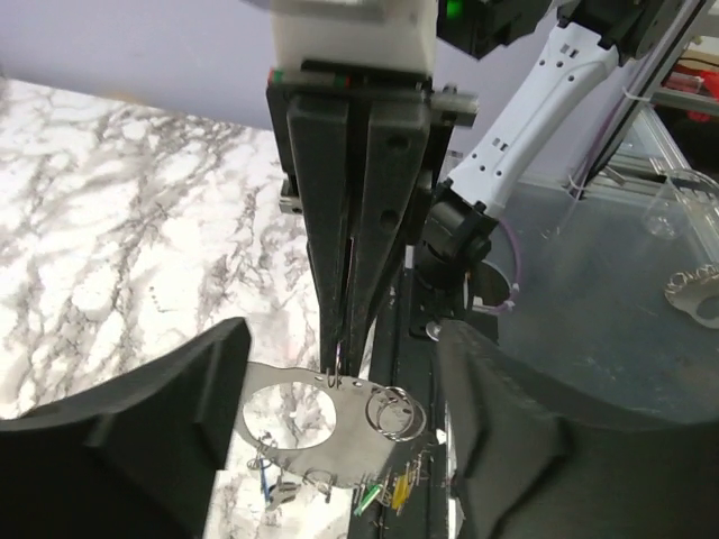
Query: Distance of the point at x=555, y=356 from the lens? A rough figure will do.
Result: 55 centimeters
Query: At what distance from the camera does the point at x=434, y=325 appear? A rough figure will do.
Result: 55 centimeters
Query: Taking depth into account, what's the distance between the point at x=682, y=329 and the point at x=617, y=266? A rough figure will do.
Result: 12 centimeters
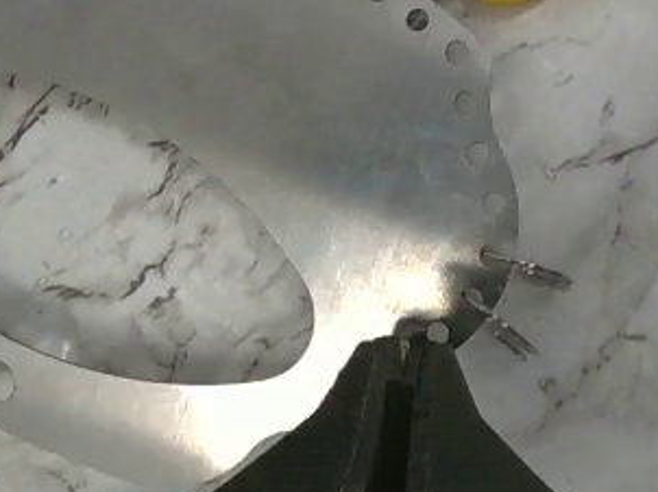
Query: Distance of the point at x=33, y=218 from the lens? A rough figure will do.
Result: 20 centimeters
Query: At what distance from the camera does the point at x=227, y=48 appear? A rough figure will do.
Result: 17 centimeters
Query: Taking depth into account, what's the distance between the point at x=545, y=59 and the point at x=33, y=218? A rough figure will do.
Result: 12 centimeters
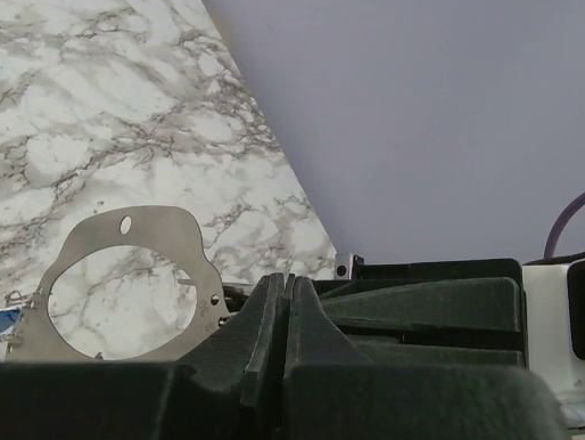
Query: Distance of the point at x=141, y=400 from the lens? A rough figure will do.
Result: 3 centimeters
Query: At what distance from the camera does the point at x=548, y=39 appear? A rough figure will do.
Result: 58 centimeters
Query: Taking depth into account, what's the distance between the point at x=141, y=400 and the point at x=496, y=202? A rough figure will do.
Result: 71 centimeters
